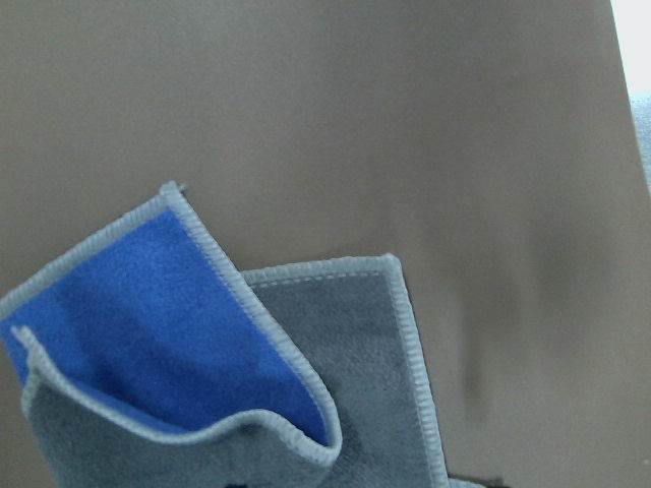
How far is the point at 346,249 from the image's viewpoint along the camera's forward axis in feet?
0.57

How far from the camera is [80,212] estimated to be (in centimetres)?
18.0

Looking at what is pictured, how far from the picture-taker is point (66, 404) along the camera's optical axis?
16.7 centimetres

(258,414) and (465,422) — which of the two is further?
(465,422)

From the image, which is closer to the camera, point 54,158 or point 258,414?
point 258,414

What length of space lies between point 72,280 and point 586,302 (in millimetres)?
188

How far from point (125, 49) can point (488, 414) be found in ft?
0.63

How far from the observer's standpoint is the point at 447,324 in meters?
0.18

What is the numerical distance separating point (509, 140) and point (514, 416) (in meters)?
0.10

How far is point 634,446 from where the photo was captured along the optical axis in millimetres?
177

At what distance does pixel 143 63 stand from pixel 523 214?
14.9 cm

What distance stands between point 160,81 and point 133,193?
43 millimetres

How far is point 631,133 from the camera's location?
0.17 m

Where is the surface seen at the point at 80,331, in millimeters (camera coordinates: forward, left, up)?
(173, 91, -33)

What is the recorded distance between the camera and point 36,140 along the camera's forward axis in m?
0.18

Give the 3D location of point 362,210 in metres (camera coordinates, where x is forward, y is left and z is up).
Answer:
(0.173, -0.013, 0.012)

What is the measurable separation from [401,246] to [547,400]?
8.0cm

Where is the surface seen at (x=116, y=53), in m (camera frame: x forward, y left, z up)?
(0.173, 0.078, 0.070)

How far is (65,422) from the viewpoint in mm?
168

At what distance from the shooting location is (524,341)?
17.5cm
